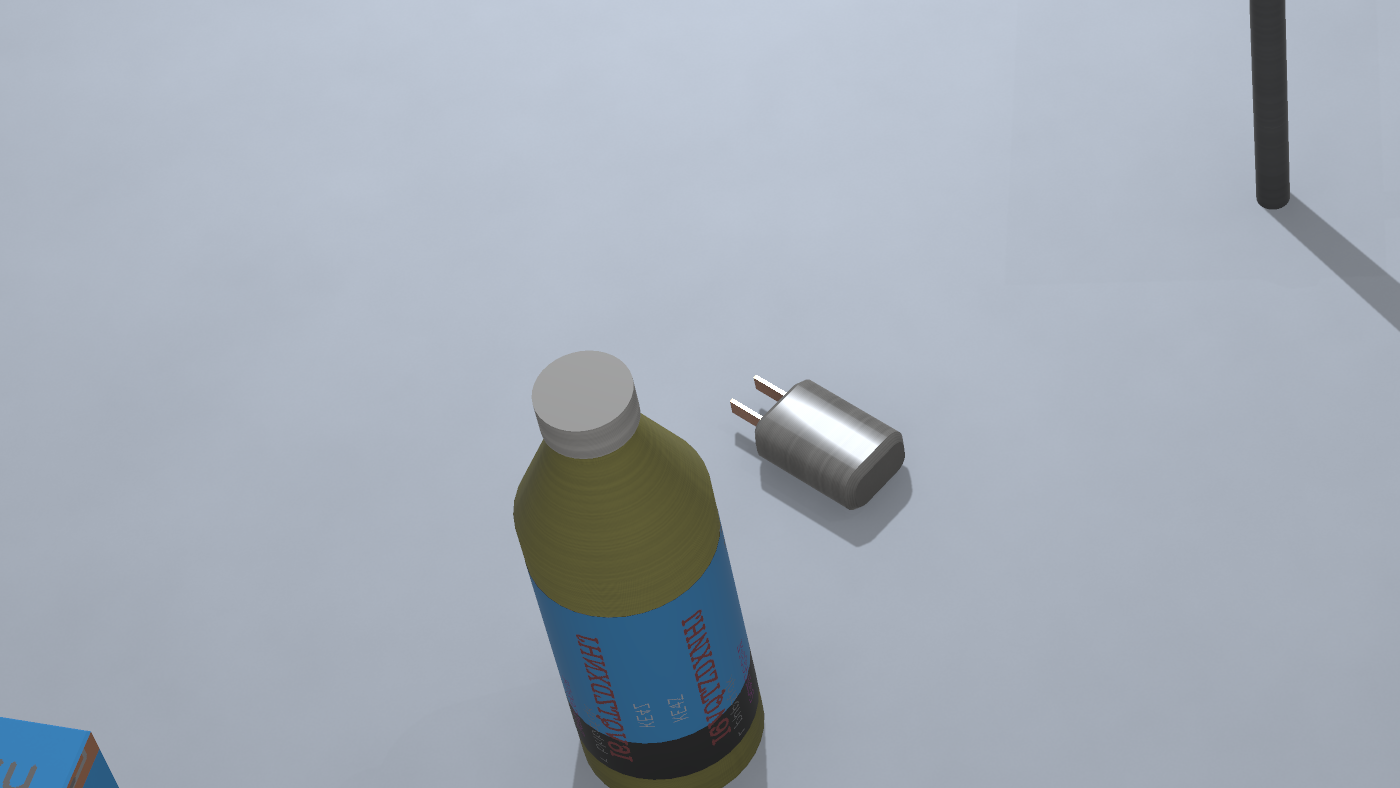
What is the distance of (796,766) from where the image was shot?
1.168 meters

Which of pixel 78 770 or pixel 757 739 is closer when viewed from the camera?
pixel 78 770

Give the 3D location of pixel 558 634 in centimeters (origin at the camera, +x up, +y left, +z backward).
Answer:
(-7.4, 4.3, -110.9)

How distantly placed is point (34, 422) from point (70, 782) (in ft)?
1.177

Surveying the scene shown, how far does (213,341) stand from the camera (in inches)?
51.90

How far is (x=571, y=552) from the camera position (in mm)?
1069

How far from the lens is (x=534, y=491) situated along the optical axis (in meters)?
1.074

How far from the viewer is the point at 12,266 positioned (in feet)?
4.449

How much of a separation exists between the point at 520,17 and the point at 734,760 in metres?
0.364

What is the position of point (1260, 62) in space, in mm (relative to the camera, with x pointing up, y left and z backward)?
(113, -190, -1228)

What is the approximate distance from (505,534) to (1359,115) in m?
0.346

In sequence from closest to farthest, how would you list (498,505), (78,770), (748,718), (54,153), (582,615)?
(78,770)
(582,615)
(748,718)
(498,505)
(54,153)

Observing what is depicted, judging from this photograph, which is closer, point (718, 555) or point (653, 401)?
point (718, 555)

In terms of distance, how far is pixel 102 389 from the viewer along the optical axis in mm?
1311

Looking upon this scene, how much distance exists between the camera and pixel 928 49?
1.358m

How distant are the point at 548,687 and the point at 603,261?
18.6cm

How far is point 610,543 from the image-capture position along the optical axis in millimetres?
1065
